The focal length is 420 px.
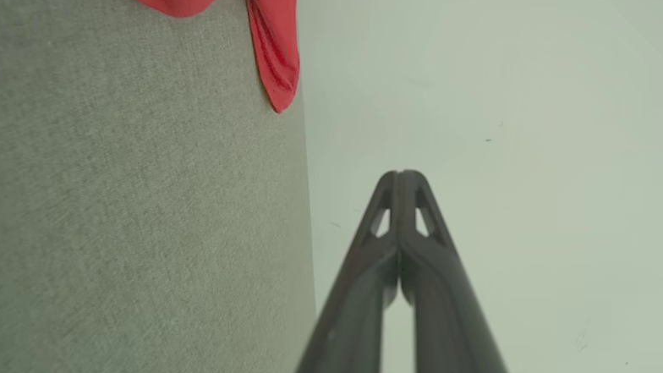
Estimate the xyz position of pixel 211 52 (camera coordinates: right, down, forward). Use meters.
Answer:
(-0.062, -0.070, 0.217)

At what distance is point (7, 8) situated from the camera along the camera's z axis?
117 mm

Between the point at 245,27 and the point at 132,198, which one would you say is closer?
the point at 132,198

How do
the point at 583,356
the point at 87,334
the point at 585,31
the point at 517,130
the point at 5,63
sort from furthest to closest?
the point at 583,356 → the point at 517,130 → the point at 585,31 → the point at 87,334 → the point at 5,63

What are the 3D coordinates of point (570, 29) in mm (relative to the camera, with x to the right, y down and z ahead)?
(311, -205, 485)

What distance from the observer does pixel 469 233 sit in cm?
67.7

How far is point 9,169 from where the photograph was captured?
12.8cm

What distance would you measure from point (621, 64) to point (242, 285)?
538mm

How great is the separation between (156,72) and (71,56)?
42 millimetres

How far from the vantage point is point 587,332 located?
72.4 cm

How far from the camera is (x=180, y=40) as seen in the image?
0.628ft

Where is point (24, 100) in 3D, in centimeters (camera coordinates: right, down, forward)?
(-8.8, -2.5, 12.8)

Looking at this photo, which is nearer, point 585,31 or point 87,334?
point 87,334

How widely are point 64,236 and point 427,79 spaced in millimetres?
497

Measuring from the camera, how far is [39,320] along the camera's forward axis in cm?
14.9

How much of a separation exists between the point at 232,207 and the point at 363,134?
1.276 feet

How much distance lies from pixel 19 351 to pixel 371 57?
0.502 meters

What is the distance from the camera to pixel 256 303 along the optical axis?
321 millimetres

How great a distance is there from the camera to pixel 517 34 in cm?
50.3

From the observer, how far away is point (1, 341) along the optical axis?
13.8 centimetres

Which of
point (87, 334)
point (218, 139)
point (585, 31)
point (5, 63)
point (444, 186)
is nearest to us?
point (5, 63)

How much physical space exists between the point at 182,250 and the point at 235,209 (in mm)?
56

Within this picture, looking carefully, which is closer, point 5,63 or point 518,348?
point 5,63
